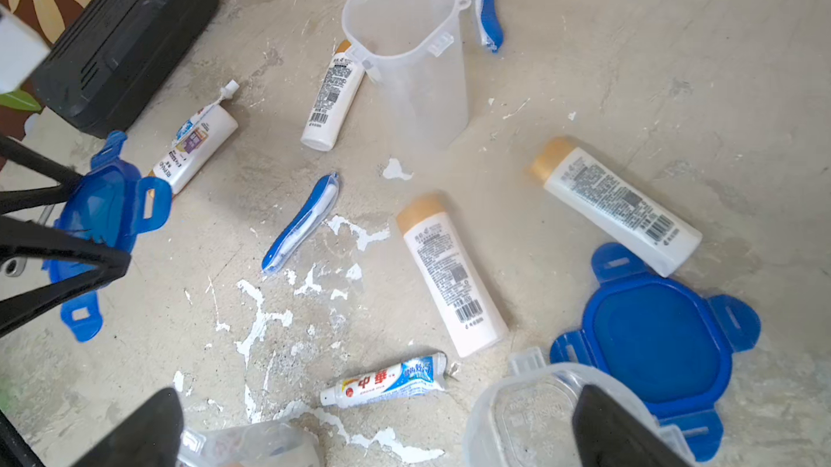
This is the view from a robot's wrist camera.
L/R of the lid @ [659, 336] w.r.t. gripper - right
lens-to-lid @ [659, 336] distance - 26.8 centimeters
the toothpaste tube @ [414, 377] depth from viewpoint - 29.9 centimeters
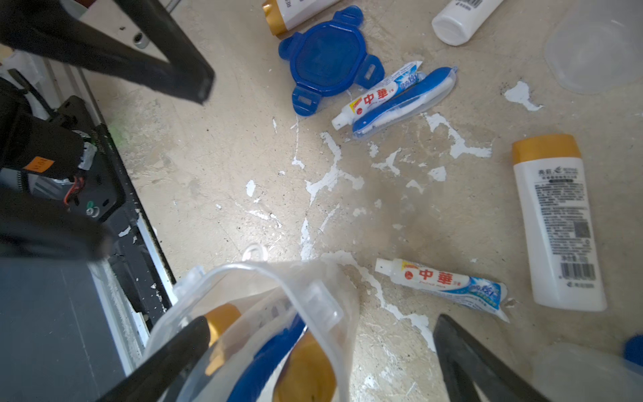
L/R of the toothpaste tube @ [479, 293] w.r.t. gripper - right
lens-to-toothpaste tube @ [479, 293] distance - 17.3 centimeters
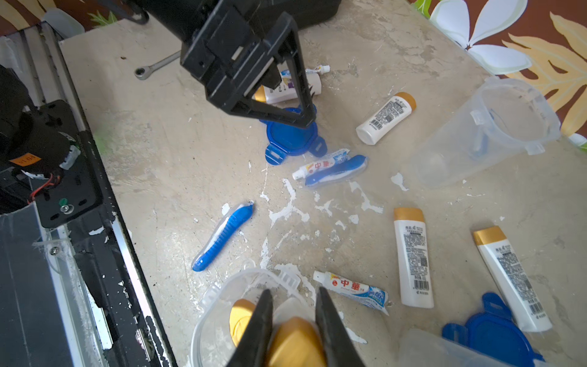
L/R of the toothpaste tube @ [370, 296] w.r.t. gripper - right
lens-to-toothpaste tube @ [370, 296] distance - 26.1 centimeters
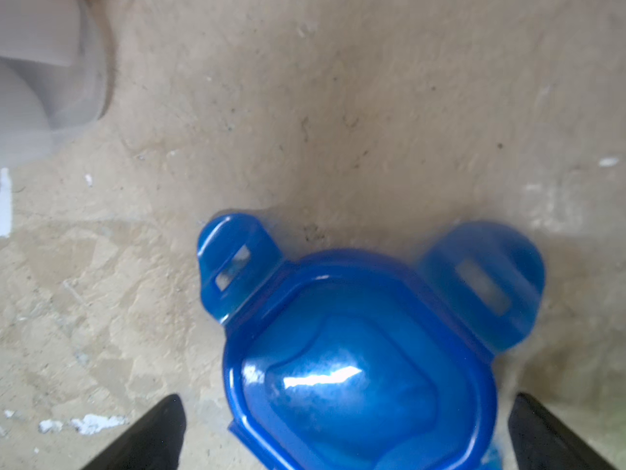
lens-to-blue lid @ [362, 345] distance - 9.9 centimeters
